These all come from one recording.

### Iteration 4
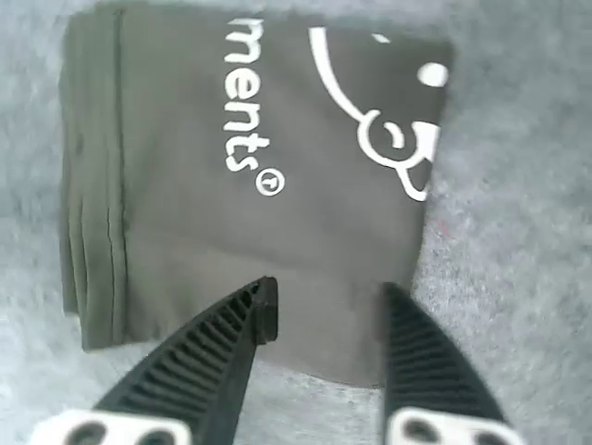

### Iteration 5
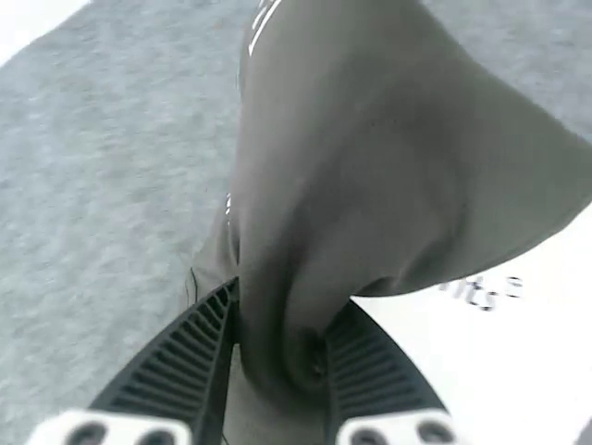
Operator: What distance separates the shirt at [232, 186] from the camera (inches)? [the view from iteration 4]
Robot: 8.1 inches.

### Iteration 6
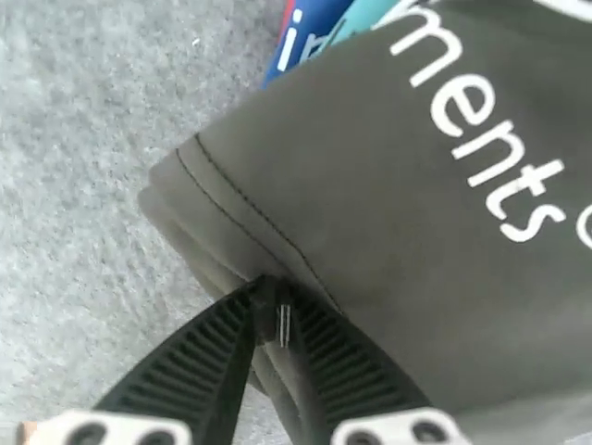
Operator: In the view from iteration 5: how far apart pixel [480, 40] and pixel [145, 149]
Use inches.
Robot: 10.9 inches.
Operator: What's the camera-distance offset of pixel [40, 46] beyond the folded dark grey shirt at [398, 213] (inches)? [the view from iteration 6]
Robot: 1.5 inches.
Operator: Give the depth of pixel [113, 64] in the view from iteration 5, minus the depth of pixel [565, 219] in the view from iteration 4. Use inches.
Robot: 6.0 inches.
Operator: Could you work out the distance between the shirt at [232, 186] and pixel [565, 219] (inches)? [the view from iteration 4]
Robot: 6.3 inches.
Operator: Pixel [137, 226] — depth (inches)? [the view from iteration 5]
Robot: 12.9 inches.
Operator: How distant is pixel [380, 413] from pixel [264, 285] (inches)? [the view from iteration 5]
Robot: 2.1 inches.
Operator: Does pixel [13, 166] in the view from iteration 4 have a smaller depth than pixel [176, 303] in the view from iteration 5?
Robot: Yes.
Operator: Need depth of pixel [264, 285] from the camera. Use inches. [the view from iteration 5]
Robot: 4.9 inches.
